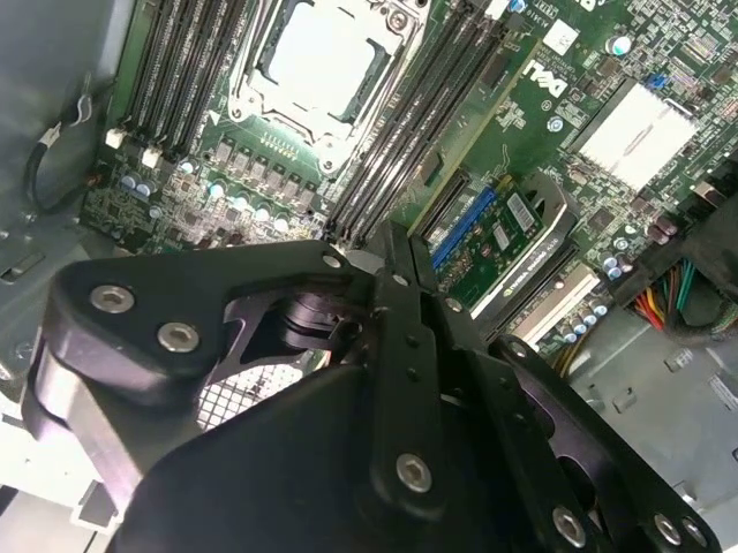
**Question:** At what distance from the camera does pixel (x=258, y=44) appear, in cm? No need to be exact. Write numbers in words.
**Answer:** Twenty-two centimetres

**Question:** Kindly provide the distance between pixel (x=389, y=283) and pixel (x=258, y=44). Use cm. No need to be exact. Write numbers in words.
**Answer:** Seventeen centimetres

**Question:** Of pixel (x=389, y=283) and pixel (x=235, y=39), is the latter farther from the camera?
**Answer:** Yes

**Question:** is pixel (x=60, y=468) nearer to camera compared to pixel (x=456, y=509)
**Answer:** No

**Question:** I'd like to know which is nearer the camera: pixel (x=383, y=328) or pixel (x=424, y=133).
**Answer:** Pixel (x=383, y=328)

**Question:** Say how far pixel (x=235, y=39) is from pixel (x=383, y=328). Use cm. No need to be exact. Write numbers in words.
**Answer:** Twenty centimetres

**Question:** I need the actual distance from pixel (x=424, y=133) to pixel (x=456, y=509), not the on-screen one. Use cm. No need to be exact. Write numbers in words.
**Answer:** Twenty-one centimetres

